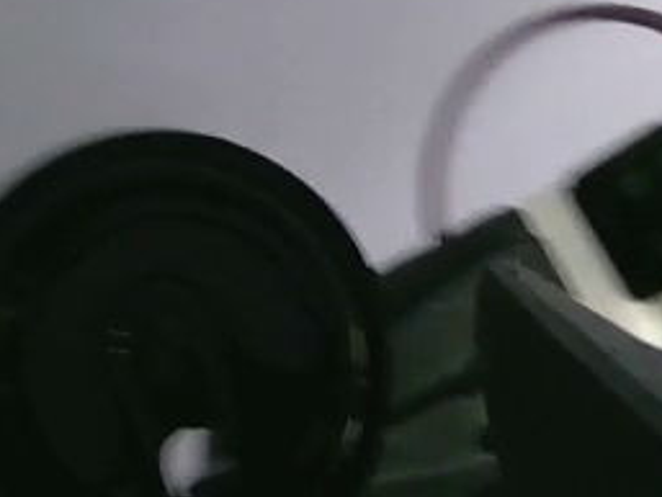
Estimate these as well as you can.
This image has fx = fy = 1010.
How far into the scene is the spot at pixel x=256, y=16, counting from the camera? 772 mm
Pick the nearer of the spot at pixel x=251, y=444 and the spot at pixel x=426, y=57. the spot at pixel x=251, y=444
Distance of the spot at pixel x=519, y=294 from the lens? 129 mm
The spot at pixel x=655, y=439 — depth? 88 mm
Distance of the spot at pixel x=217, y=83 from the lens? 786 mm
Give the depth of the spot at pixel x=459, y=135 relative to the camera. 790 mm
